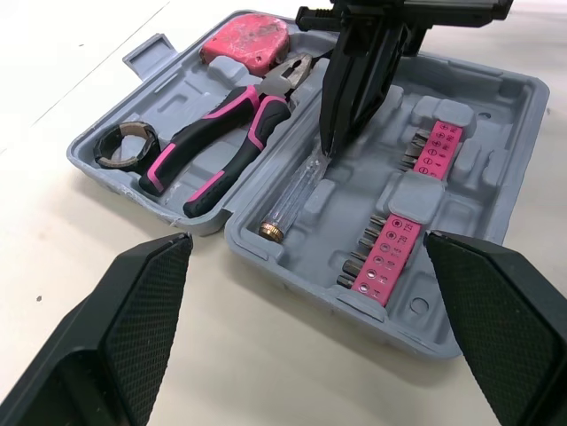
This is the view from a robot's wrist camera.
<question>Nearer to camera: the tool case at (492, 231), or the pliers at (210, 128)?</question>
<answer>The tool case.</answer>
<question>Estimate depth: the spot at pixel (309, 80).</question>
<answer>24.8 cm.</answer>
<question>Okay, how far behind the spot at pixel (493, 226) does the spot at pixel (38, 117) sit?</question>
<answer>13.4 cm.</answer>
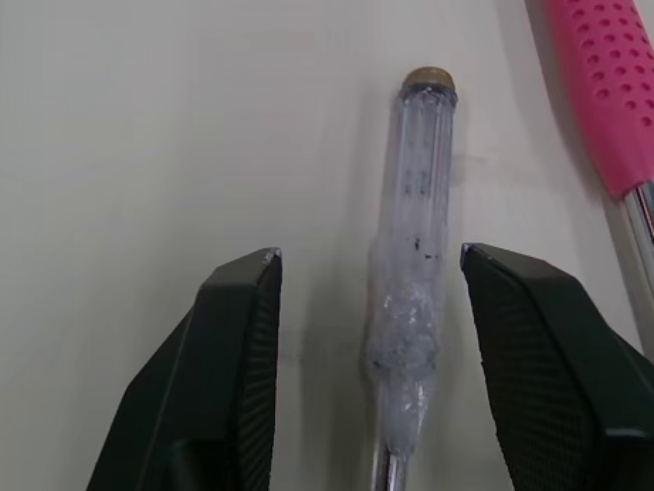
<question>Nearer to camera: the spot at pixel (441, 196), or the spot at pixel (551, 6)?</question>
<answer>The spot at pixel (441, 196).</answer>
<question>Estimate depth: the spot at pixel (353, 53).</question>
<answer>15.6 cm.</answer>
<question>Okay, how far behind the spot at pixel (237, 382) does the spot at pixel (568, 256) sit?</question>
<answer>7.1 cm.</answer>
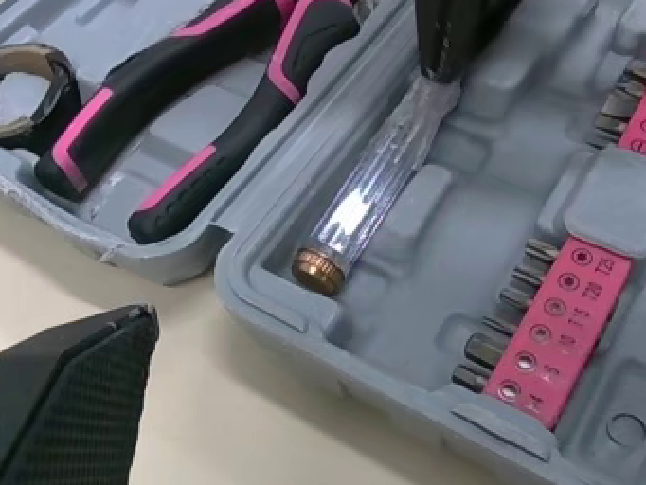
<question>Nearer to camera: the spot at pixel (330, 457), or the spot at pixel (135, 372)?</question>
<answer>The spot at pixel (135, 372).</answer>
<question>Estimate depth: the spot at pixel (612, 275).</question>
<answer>16.6 cm.</answer>
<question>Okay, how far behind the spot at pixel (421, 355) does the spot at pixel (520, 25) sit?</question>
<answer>4.7 cm.</answer>
